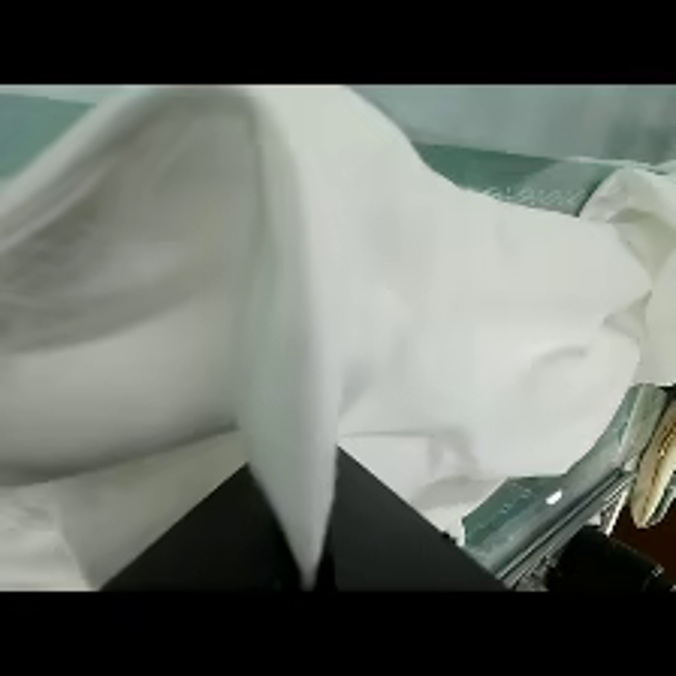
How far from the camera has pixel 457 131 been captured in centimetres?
27.8

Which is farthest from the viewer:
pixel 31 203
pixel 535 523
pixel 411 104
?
pixel 535 523

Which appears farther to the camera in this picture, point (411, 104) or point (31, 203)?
point (411, 104)

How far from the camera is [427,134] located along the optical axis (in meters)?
0.264

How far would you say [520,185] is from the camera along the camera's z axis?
0.335 metres

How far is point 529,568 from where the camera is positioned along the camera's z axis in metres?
0.606

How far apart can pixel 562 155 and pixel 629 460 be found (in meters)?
0.562

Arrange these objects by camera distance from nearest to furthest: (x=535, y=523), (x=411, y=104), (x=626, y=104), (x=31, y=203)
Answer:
(x=31, y=203) < (x=411, y=104) < (x=626, y=104) < (x=535, y=523)

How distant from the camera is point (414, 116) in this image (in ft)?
0.831

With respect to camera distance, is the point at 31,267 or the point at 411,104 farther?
the point at 411,104

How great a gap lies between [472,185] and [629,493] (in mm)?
675

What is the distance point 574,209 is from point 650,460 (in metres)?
0.587

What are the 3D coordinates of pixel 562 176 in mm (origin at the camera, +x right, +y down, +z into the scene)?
(124, -87, 363)

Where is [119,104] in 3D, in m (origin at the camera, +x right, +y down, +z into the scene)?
(-0.042, -0.052, 0.154)

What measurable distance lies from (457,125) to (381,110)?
0.052 metres

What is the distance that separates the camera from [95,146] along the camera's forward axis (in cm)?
15.4

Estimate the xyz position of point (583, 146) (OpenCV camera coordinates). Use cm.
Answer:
(13.7, -10.3, 36.8)

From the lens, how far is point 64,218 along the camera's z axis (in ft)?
0.514

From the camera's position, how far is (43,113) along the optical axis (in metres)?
0.155

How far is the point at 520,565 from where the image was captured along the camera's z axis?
0.596 m

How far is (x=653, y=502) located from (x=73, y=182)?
0.894 metres

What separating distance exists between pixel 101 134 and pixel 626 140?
340 mm

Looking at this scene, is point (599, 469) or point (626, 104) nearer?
point (626, 104)
